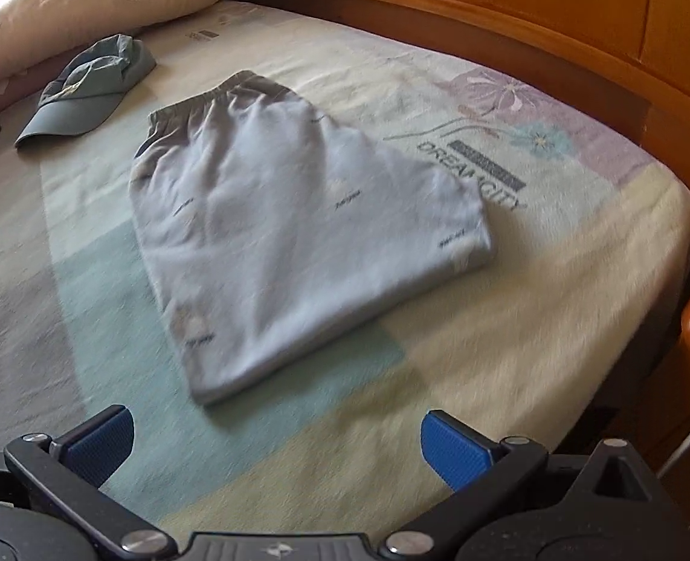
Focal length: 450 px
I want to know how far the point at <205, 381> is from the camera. ~0.223 m
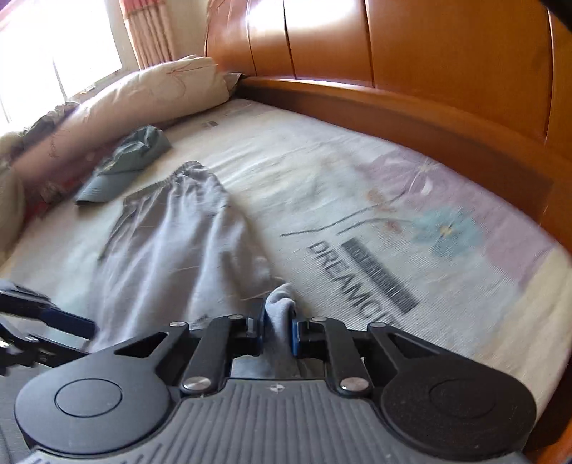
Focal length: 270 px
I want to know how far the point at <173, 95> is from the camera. ~0.635 m
